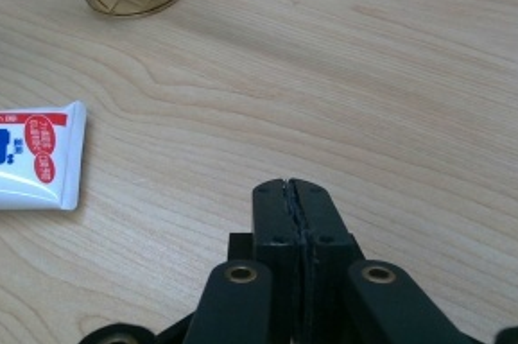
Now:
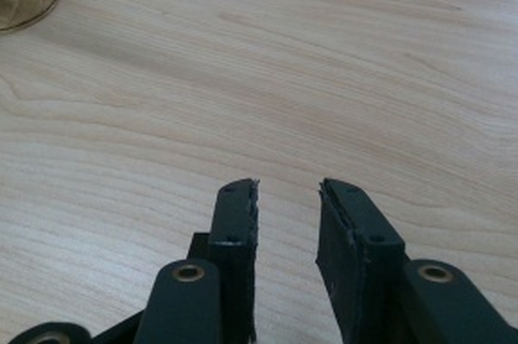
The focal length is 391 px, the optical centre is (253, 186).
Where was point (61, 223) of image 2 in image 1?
[208, 211]
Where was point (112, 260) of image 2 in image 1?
hidden
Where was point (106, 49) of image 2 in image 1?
[239, 37]
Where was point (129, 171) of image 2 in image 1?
[273, 164]
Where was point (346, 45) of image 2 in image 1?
[497, 46]
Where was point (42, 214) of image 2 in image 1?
[187, 200]
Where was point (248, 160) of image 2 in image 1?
[395, 163]
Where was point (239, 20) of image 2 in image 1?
[375, 14]
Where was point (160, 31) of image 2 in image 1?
[292, 21]
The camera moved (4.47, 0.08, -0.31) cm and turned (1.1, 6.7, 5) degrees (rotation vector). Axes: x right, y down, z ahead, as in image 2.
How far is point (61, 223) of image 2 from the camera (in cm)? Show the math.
Same point in image 1: (208, 211)
Lens distortion: small
Without the rotation = (208, 211) rotated by (-1.1, -6.7, -5) degrees = (164, 225)
Shift in x = 164 − 61 = 103 px
Pixels from centre = 164 − 253 = -89 px
Depth = (focal length × move right − pixels from centre × move ahead) / shift = (391 × 4.47 − (-89) × (-0.31)) / 103 = (1747.77 − 27.59) / 103 = 1720.18 / 103 = 16.7 cm
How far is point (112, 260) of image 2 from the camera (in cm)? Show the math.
Same point in image 1: hidden, so can't triangulate
Estimated depth ≈ 15.7 cm
